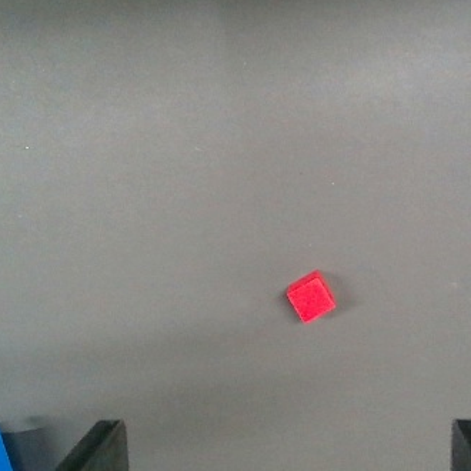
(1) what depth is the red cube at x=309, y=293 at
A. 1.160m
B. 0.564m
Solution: B. 0.564m
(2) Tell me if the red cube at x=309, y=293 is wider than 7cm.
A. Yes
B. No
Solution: B. No
